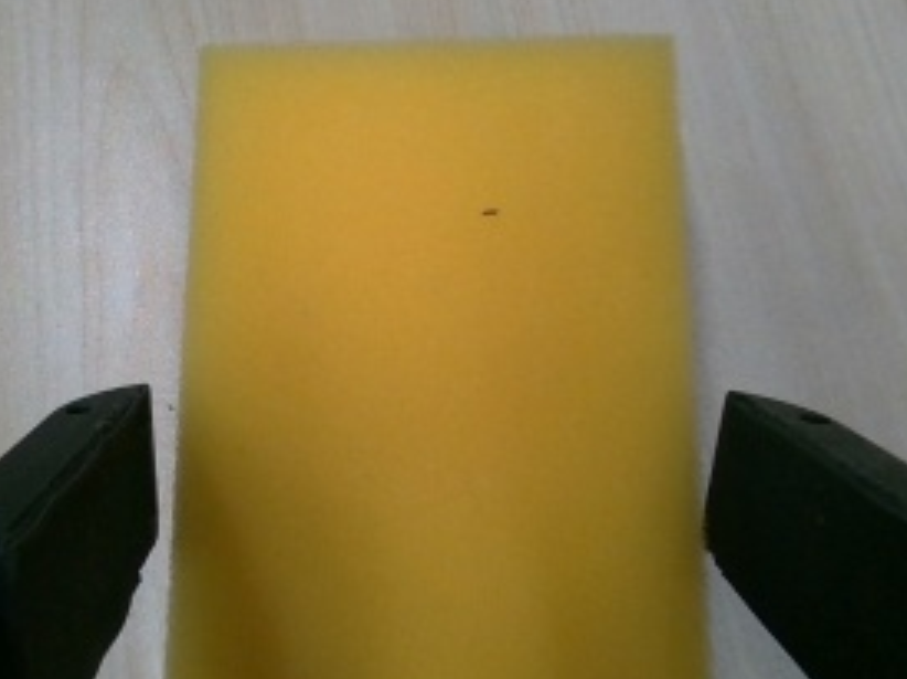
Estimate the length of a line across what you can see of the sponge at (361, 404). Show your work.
True size ≈ 6.8 cm
Edges: (183, 404), (690, 404)
Size in pixels = 690 − 183 = 507 px
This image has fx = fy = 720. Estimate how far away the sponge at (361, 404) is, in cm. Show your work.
Depth = focal length × true size ÷ size in pixels = 720 × 6.8 ÷ 507 = 9.7 cm
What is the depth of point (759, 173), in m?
0.132
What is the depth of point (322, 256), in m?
0.100
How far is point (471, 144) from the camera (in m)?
0.101
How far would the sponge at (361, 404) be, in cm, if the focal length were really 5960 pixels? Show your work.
Depth = focal length × true size ÷ size in pixels = 5960 × 6.8 ÷ 507 = 79.9 cm
